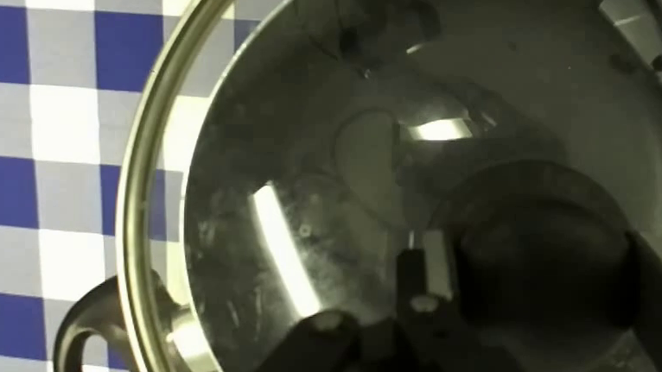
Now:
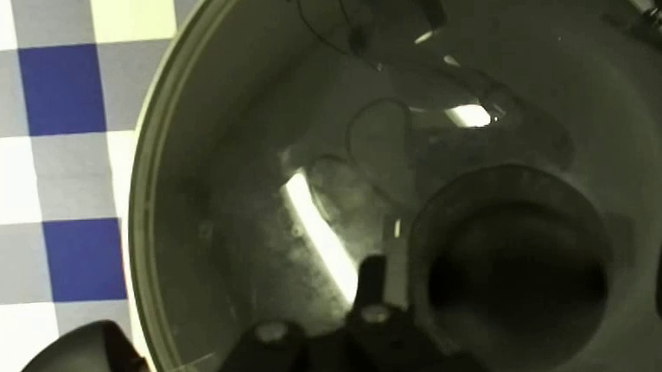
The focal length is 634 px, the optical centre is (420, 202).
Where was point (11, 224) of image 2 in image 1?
[73, 163]
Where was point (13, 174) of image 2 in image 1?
[80, 120]
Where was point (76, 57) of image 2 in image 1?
[144, 24]
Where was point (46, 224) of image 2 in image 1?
[102, 167]
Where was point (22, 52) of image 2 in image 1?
[97, 14]
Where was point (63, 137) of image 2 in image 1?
[125, 94]
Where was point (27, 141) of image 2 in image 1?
[94, 93]
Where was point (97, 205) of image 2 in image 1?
hidden
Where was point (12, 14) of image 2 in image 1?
out of view
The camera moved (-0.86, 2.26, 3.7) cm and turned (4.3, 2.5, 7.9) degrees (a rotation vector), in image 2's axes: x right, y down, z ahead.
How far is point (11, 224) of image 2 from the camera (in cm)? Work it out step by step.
Same point in image 1: (73, 163)
Lens distortion: small
Without the rotation = (73, 163) rotated by (-4.3, -2.5, -7.9) degrees = (37, 261)
Parallax in y = 261 − 224 = 37 px
Pixels from centre = 261 − 202 = 59 px
Depth = (focal length × move down − pixels from centre × move ahead) / parallax = (634 × 2.26 − 59 × 3.7) / 37 = (1432.84 − 218.3) / 37 = 1214.54 / 37 = 32.8 cm
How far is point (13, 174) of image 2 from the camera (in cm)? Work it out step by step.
Same point in image 1: (80, 120)
Lens distortion: small
Without the rotation = (80, 120) rotated by (-4.3, -2.5, -7.9) degrees = (40, 217)
Parallax in y = 217 − 174 = 43 px
Pixels from centre = 217 − 202 = 15 px
Depth = (focal length × move down − pixels from centre × move ahead) / parallax = (634 × 2.26 − 15 × 3.7) / 43 = (1432.84 − 55.5) / 43 = 1377.34 / 43 = 32.0 cm
